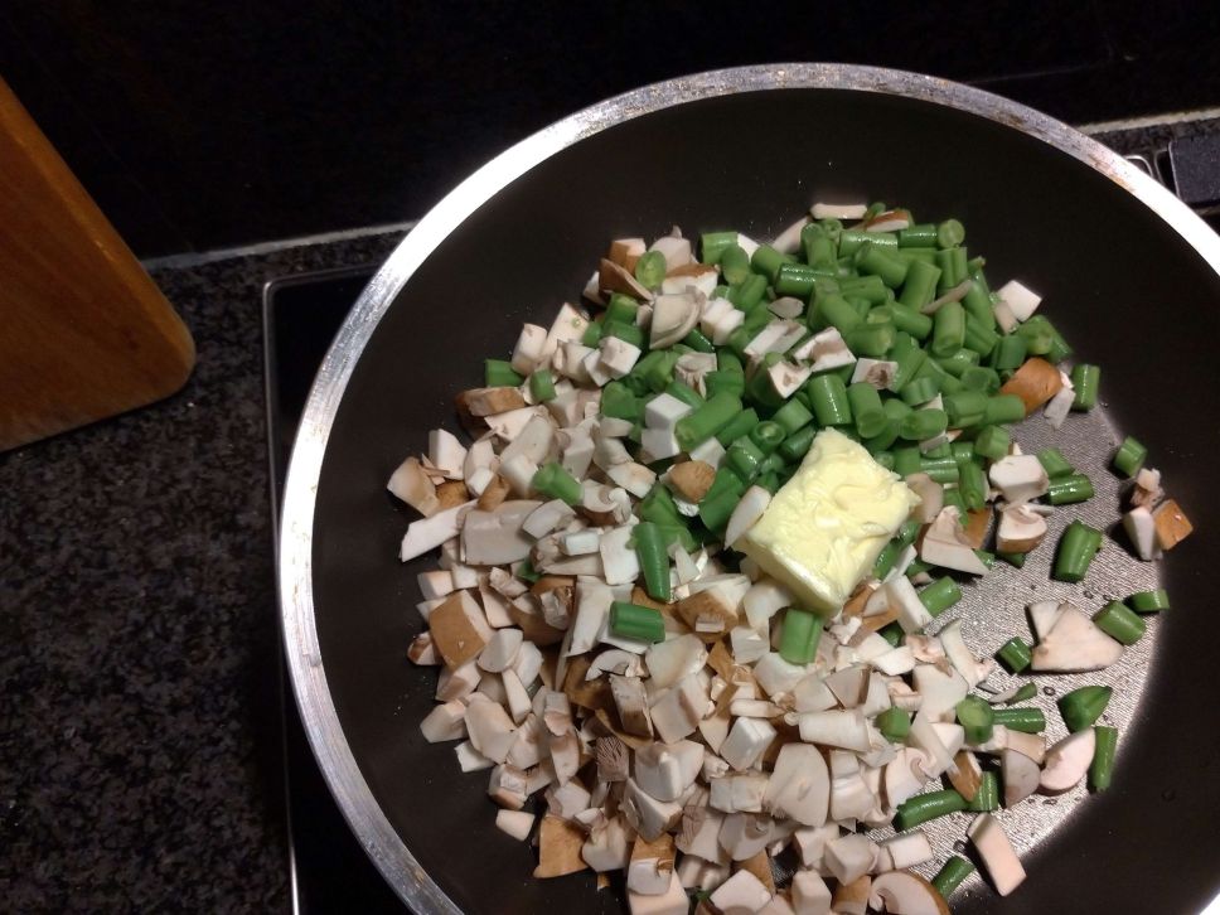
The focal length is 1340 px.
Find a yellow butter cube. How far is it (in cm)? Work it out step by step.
Location: (828, 522)
Opposite edges: (787, 585), (871, 455)
Apparent size = √((871 − 787)² + (585 − 455)²) = 155 px
True size ≈ 4.3 cm
Distance = focal length × true size / apparent size = 1340 × 4.3 / 155 = 37.2 cm
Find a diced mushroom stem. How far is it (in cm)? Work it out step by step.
Location: (997, 853)
Opposite edges: (978, 817), (1013, 889)
Apparent size = √((1013 − 978)² + (889 − 817)²) = 80 px
True size ≈ 2.4 cm
Distance = focal length × true size / apparent size = 1340 × 2.4 / 80 = 40.2 cm
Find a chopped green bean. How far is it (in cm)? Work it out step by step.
Location: (652, 560)
Opposite edges: (643, 521), (662, 600)
Apparent size = √((662 − 643)² + (600 − 521)²) = 81 px
True size ≈ 2.3 cm
Distance = focal length × true size / apparent size = 1340 × 2.3 / 81 = 38.0 cm
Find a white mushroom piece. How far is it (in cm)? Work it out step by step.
Location: (1073, 644)
Opposite edges: (1036, 644), (1122, 647)
Apparent size = √((1122 − 1036)² + (647 − 644)²) = 86 px
True size ≈ 2.6 cm
Distance = focal length × true size / apparent size = 1340 × 2.6 / 86 = 40.5 cm
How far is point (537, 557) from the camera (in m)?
0.389
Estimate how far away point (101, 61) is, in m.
0.416
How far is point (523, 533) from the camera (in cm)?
39.5
